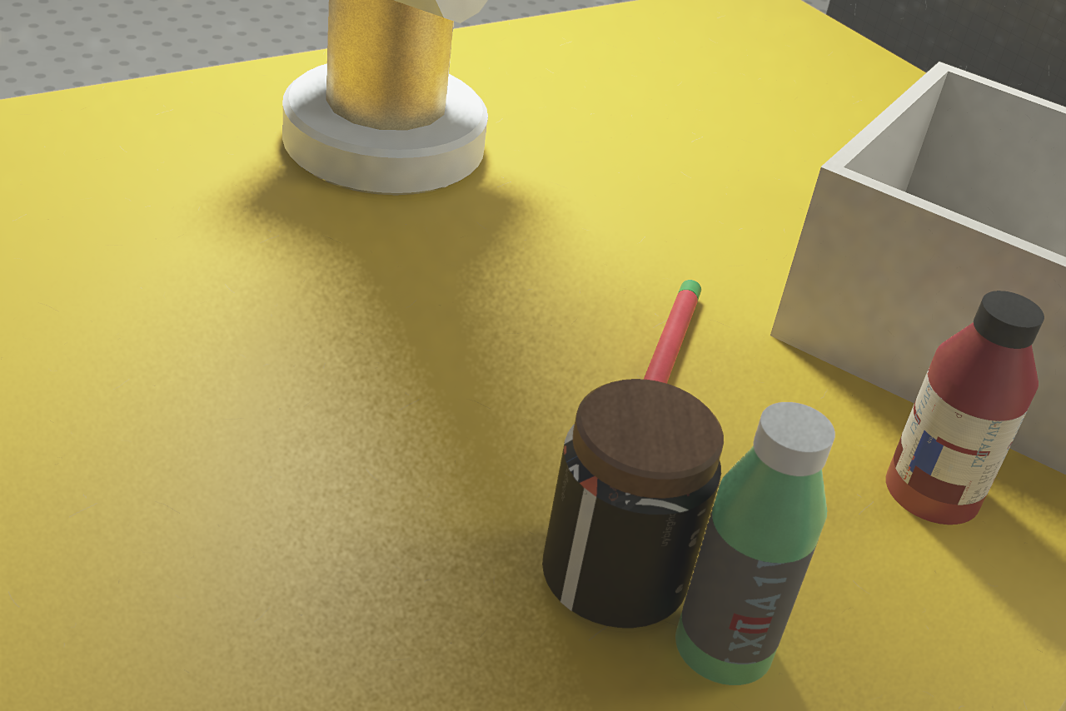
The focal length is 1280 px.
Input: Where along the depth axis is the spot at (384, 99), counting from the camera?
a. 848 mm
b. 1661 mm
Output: a. 848 mm
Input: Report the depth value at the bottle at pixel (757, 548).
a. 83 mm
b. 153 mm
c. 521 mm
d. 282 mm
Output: c. 521 mm
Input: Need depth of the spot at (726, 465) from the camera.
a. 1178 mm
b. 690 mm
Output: b. 690 mm
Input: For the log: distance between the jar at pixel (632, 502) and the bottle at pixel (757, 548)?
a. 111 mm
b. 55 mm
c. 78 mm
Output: b. 55 mm
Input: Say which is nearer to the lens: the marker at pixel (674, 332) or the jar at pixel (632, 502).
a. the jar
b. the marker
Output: a. the jar
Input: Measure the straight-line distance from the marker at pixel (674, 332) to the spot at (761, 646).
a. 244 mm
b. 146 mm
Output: a. 244 mm
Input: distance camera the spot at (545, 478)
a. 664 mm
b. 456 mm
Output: a. 664 mm
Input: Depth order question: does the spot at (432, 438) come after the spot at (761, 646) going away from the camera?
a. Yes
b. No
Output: a. Yes
